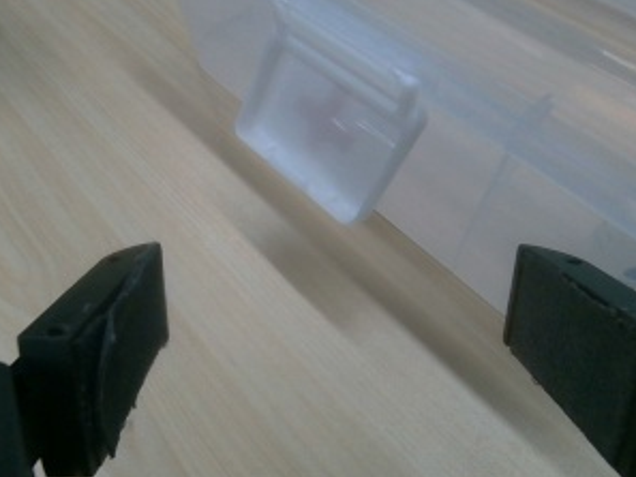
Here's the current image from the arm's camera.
Prompt: How much distance lies between the box wall located at <525, 195> and pixel <135, 435>, point to point? Use centimetres. A rough figure will do. Write n/a for anything that's not in the picture.
Response: 17 centimetres

Prompt: How far from pixel <163, 54> is pixel <41, 272>? Use centimetres. A rough figure will do.
Response: 16 centimetres

Prompt: How far from the camera would you say pixel <386, 232> is? Use centimetres. A rough figure will do.
Response: 23 centimetres

